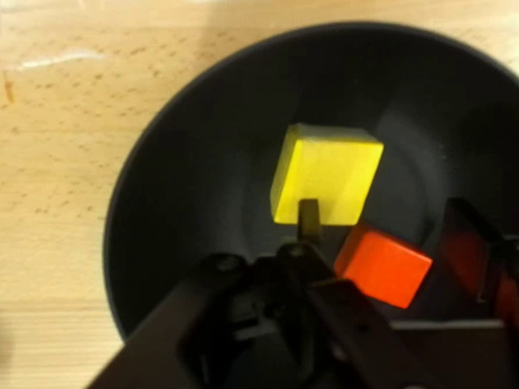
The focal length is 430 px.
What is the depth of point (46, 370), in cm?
23.7
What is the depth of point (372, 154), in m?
0.157
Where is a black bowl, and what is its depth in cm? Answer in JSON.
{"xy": [387, 79], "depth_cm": 15.7}
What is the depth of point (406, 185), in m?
0.204
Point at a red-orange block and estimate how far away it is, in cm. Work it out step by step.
Pixel: (379, 262)
Edge pixels: (343, 247), (419, 285)
Span in the image = √((419 − 343)² + (285 − 247)²) = 85 px
True span ≈ 4.0 cm
Depth = focal length × true span ÷ span in the image = 430 × 4.0 ÷ 85 = 20.2 cm
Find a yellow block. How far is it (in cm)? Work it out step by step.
Pixel: (330, 156)
Edge pixels: (322, 223), (330, 127)
Span in the image = √((330 − 322)² + (223 − 127)²) = 96 px
True span ≈ 3.8 cm
Depth = focal length × true span ÷ span in the image = 430 × 3.8 ÷ 96 = 17.0 cm
